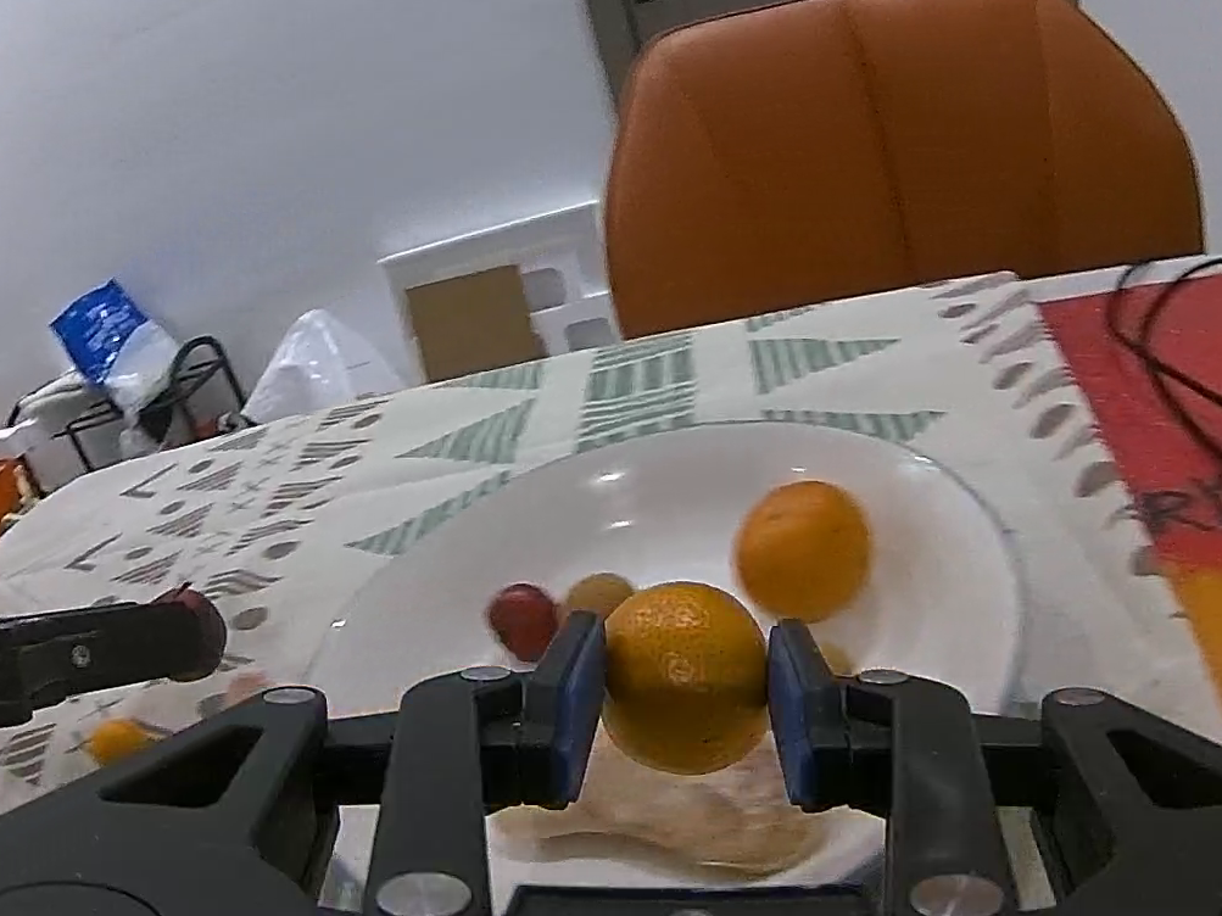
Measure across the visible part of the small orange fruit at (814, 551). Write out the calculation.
Physical size ≈ 4.0 cm
Edge pixels: (736, 538), (868, 561)
Size in pixels = √((868 − 736)² + (561 − 538)²) = 134 px
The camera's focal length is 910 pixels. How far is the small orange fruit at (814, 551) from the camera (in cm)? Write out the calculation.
Depth = focal length × physical size / size in pixels = 910 × 4.0 / 134 = 27.2 cm
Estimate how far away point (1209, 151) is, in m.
1.14
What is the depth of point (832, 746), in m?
0.09
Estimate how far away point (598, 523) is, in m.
0.32
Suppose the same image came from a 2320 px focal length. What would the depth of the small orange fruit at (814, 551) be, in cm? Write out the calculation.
Depth = focal length × physical size / size in pixels = 2320 × 4.0 / 134 = 69.3 cm
